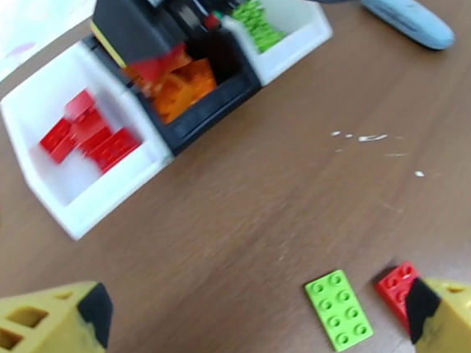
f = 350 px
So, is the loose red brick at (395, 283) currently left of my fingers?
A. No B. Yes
A. No
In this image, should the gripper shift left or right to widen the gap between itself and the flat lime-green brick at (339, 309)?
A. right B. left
B. left
